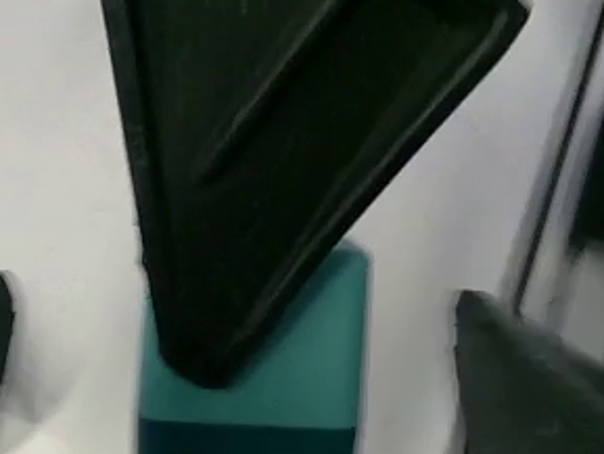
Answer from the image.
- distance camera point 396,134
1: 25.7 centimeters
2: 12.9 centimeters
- 2
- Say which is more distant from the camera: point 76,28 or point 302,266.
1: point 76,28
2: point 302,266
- 1
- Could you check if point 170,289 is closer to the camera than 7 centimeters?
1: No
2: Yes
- 1
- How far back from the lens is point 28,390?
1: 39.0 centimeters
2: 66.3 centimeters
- 1
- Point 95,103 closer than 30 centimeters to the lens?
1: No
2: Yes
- 1
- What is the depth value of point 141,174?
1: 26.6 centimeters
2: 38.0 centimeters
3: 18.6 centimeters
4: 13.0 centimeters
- 4
